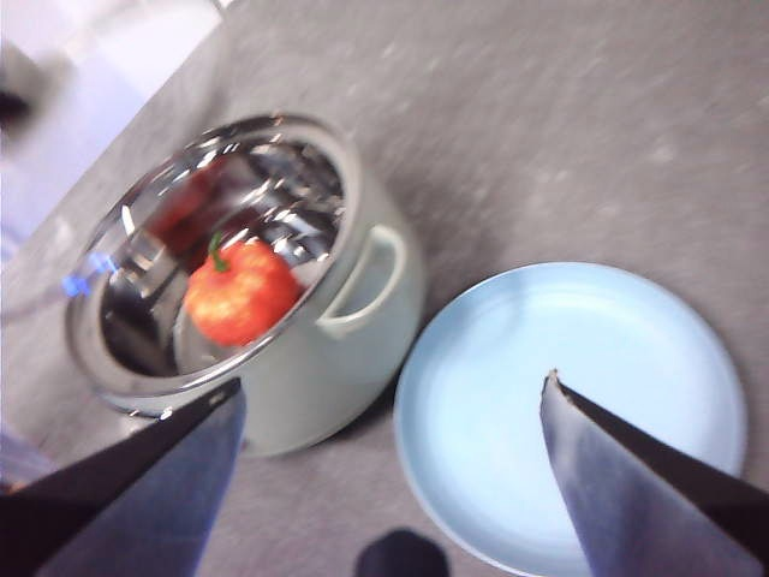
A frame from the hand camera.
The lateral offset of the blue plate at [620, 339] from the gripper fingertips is 148 mm right.
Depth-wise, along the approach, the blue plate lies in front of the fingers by 202 mm.
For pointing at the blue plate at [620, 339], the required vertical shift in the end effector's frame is down.
